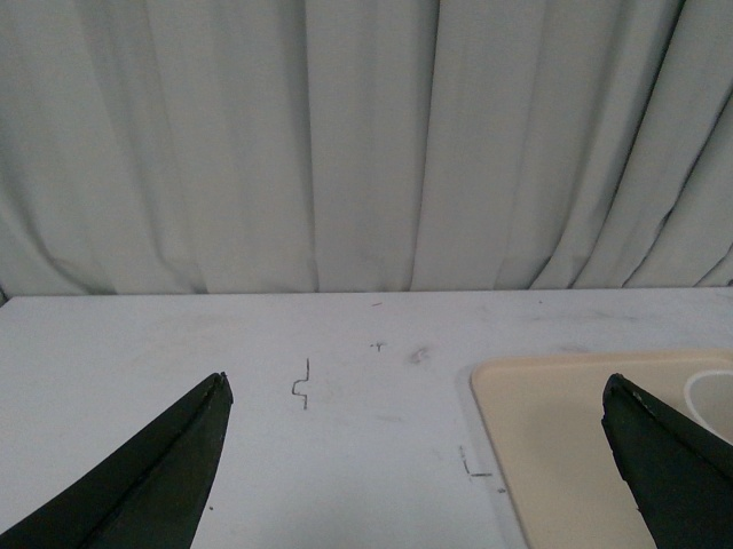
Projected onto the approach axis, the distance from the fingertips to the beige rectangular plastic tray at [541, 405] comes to 24 centimetres.
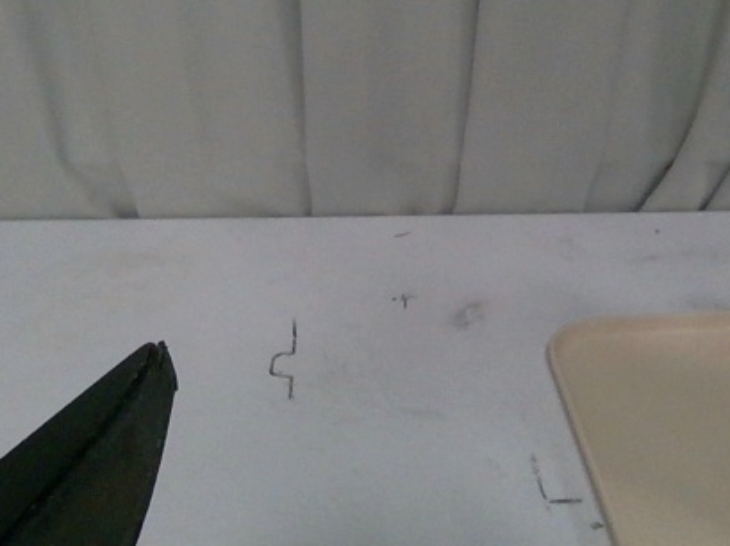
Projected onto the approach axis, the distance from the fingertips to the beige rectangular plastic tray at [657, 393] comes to 24 centimetres.
